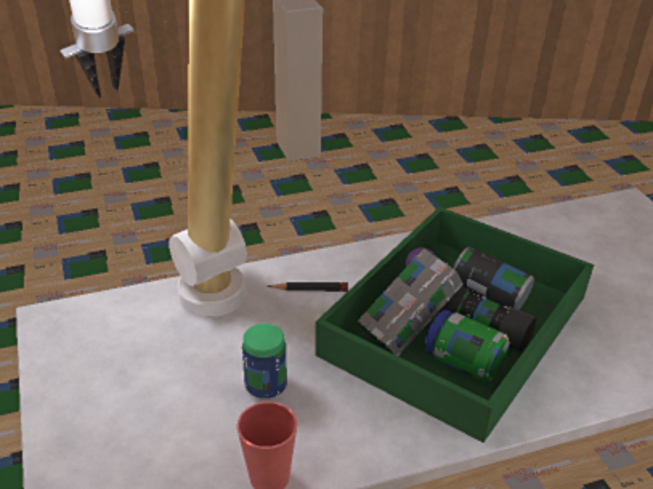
Prompt: Estimate, in the real 3D scene, the distance from the cup at <267, 432> to the marker at <312, 286>. Roughly is fine.
Response: approx. 0.4 m

Prompt: Compare the marker at <312, 286> with the jar at <265, 361>: which one is closer to the camera?
Response: the jar

Prompt: Depth to the surface at <544, 316>, please. Roughly is fine.
Response: approx. 1.3 m

Prompt: In three-dimensional space, how far apart are the surface at <227, 246> and the surface at <544, 316>? Roughly is fine.
Response: approx. 0.6 m

